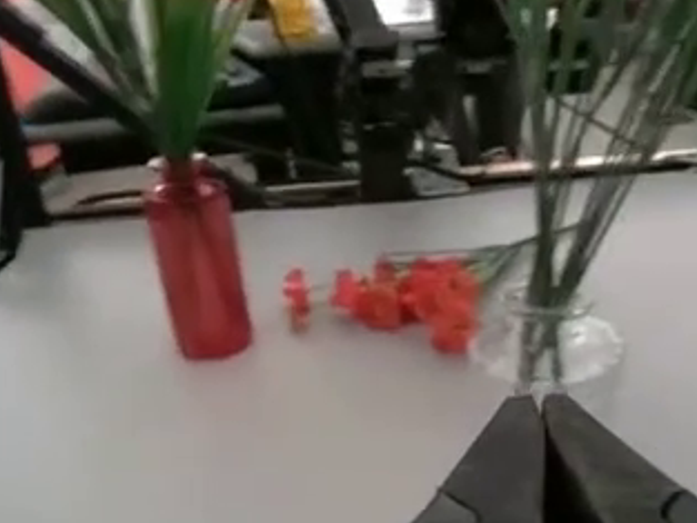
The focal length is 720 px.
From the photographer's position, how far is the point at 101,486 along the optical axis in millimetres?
385

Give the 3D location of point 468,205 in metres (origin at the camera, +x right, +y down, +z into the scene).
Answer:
(0.127, -0.057, 0.748)

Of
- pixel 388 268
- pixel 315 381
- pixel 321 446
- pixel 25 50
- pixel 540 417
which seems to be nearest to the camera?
pixel 540 417

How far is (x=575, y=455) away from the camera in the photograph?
0.261 feet

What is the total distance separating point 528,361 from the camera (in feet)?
1.00

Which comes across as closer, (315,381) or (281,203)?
(315,381)

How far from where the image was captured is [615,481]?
0.234 feet

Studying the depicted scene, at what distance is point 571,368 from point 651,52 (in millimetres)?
133

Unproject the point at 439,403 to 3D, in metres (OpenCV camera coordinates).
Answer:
(0.054, 0.083, 0.416)

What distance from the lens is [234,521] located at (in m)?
0.35

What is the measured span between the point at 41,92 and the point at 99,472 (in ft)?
2.30

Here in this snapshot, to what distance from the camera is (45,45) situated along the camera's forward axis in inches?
28.18

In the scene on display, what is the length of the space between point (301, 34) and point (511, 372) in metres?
0.78

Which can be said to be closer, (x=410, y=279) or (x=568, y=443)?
(x=568, y=443)

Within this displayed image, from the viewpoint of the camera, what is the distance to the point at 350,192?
0.80m

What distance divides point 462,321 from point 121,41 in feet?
0.86

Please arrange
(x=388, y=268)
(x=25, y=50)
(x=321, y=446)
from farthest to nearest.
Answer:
(x=25, y=50), (x=388, y=268), (x=321, y=446)

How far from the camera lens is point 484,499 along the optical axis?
70 mm

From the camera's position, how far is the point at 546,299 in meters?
0.31

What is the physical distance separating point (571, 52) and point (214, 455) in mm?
271

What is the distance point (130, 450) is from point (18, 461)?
0.06 metres

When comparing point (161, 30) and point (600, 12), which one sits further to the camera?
point (161, 30)

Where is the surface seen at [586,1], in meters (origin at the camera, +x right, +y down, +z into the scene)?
(0.095, -0.104, 0.284)
